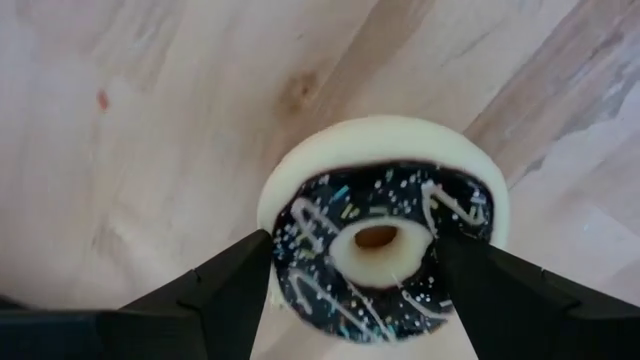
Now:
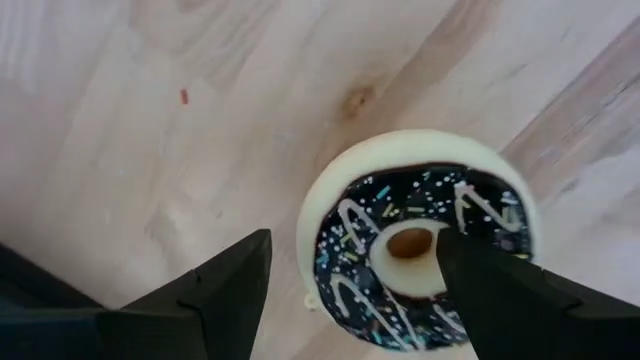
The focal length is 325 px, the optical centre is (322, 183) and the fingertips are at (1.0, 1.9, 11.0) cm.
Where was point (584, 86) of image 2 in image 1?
[547, 55]
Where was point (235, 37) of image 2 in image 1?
[149, 25]
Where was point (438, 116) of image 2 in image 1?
[391, 99]
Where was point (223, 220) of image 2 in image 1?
[175, 229]
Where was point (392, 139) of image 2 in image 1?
[349, 134]
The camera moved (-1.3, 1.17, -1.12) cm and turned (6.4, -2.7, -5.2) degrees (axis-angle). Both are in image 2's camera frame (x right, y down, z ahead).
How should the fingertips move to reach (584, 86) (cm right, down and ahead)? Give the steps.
Match in image 1: (547, 55)
Lens distortion: small
With the camera's turn undone = (547, 55) rotated by (-6.4, 2.7, 5.2) degrees = (571, 113)
Disparity in y = 113 - 86 = 27 px
Pixels from centre = 113 - 183 = -70 px
Depth = (focal length * move down - pixels from centre * move ahead) / disparity = (325 * 1.17 - (-70) * (-1.12)) / 27 = (380.25 - 78.4) / 27 = 301.85 / 27 = 11.2 cm
Right of the camera ~ 9.2 cm
Down from the camera ~ -3.4 cm
Offset = (right, down, depth) - fingertips = (9.2, -3.4, 11.2) - (1.0, 1.9, 11.0) = (8.2, -5.3, 0.2) cm
Would closing now pinch that exact spot? no
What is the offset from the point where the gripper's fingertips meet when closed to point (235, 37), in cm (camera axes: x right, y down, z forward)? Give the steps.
Match in image 1: (149, 25)
Lens distortion: small
With the camera's turn undone = (149, 25) rotated by (-6.4, 2.7, 5.2) degrees = (188, 58)
Disparity in x = 188 - 235 = -47 px
Pixels from centre = 188 - 322 = -134 px
Depth = (focal length * move right - pixels from centre * move ahead) / disparity = (325 * (-1.3) - (-134) * (-1.12)) / (-47) = (-422.5 - 150.08) / (-47) = -572.58 / (-47) = 12.2 cm
Right of the camera = (x - centre x) * depth / focal length = (235 - 322) * 12.2 / 325 = -3.3 cm
Down from the camera = (y - centre y) * depth / focal length = (37 - 183) * 12.2 / 325 = -5.5 cm
Offset = (right, down, depth) - fingertips = (-3.3, -5.5, 12.2) - (1.0, 1.9, 11.0) = (-4.3, -7.4, 1.2) cm
Would closing now pinch that exact spot? no
